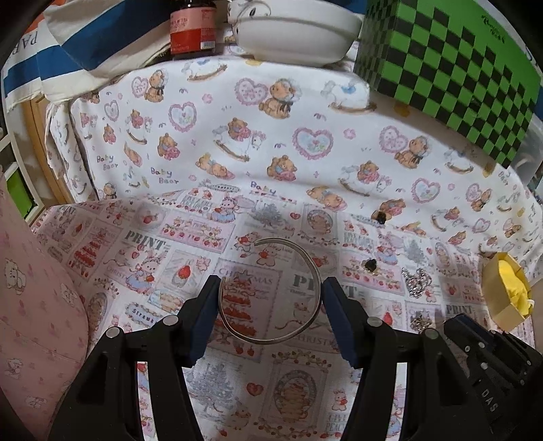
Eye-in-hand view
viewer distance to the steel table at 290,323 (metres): No steel table visible
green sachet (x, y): Can't see any green sachet
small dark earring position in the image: 370,265
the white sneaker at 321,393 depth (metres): Not visible
